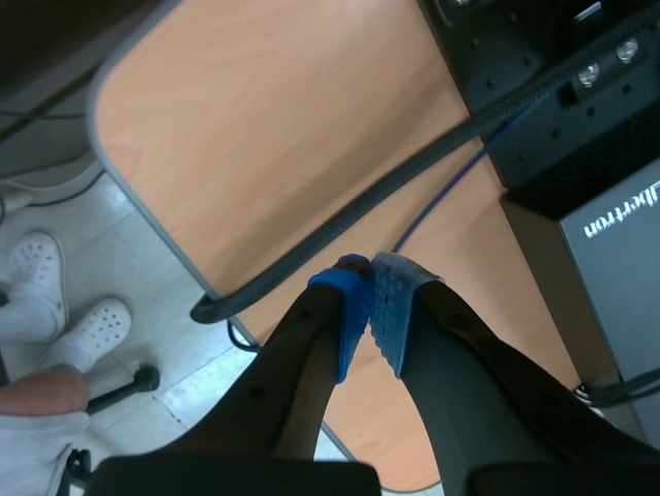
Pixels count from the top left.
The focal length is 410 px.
Is the brown desk at 289,156 less than 20 inches from the camera?
yes
I'm wondering how far the spot at pixel 363,150 is from the brown desk at 289,156.
2.1 inches
Looking at this photo, is the floor at 94,240 or the spot at pixel 517,64 farther from where the picture was taken?
the floor at 94,240
Tell me: the spot at pixel 121,275 or the spot at pixel 400,344, which is nearer the camera?
the spot at pixel 400,344
Camera-to-spot at pixel 363,150 range?
11.7 inches
How far is the spot at pixel 426,401 from me, looking through this camera?
3.9 inches
Depth of the spot at pixel 563,98 from the viewer?
11.6 inches
